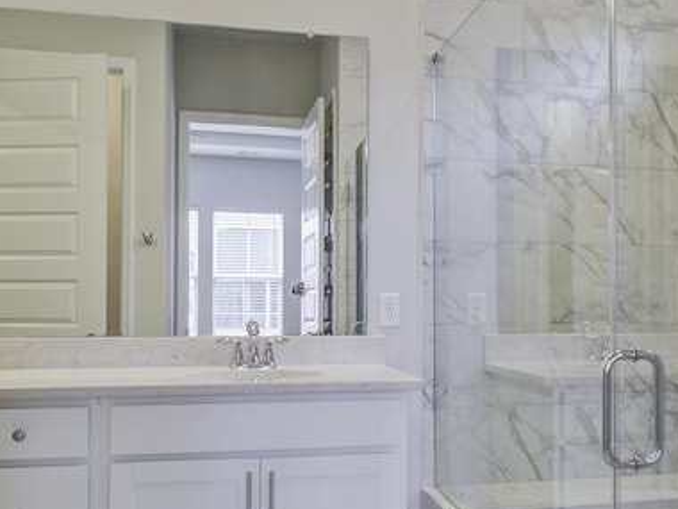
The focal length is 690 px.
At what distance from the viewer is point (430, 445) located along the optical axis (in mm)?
2455

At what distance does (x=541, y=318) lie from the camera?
6.04 feet

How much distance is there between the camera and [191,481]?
6.12ft

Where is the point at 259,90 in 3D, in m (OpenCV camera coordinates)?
(-0.27, -0.58, 2.50)

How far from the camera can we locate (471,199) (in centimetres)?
225

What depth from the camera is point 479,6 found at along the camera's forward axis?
2396 mm

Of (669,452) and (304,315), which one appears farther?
(304,315)

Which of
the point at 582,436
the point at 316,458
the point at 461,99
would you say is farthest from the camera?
the point at 461,99

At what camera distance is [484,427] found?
211 cm

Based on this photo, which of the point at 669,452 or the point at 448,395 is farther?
the point at 448,395

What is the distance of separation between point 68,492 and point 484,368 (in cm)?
121

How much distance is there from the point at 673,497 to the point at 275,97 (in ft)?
5.93

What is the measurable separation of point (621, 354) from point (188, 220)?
1519mm

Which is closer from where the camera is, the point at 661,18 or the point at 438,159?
the point at 661,18

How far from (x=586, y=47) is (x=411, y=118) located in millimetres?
880

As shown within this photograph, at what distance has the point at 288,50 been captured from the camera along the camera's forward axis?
250 centimetres

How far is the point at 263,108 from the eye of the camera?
251 centimetres

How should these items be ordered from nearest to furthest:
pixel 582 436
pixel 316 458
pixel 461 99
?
pixel 582 436
pixel 316 458
pixel 461 99

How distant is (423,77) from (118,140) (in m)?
1.08

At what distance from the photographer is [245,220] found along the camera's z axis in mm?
2437

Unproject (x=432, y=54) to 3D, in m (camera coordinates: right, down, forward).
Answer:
(0.35, -0.73, 2.54)

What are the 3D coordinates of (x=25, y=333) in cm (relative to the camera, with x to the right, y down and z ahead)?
(-99, 26, 232)

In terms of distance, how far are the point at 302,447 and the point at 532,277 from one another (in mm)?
800
